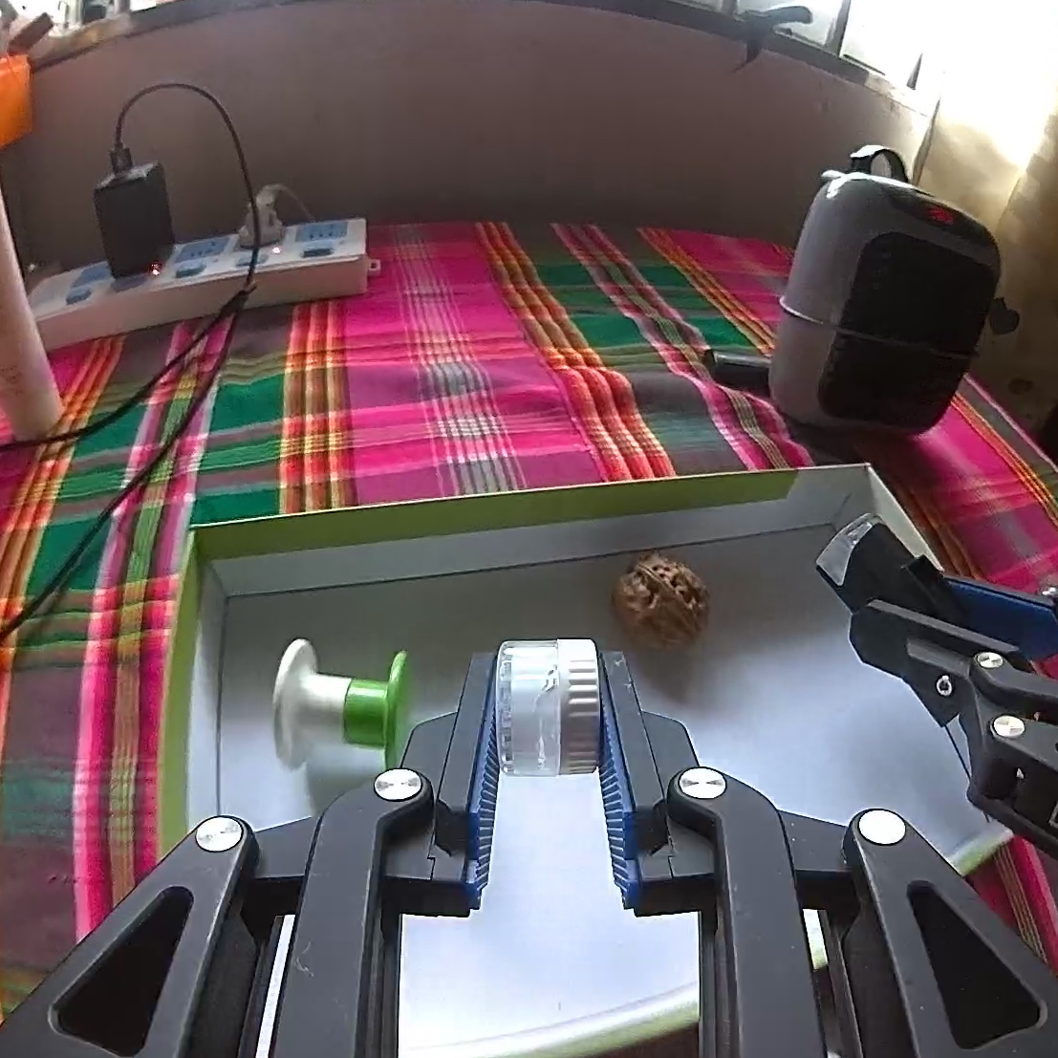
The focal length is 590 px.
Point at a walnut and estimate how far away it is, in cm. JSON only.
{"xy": [659, 597], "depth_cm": 17.0}
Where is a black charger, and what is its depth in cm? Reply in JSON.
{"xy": [134, 218], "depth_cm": 25.7}
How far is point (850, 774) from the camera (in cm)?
15.8
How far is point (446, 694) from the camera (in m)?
0.165
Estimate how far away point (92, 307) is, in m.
0.263
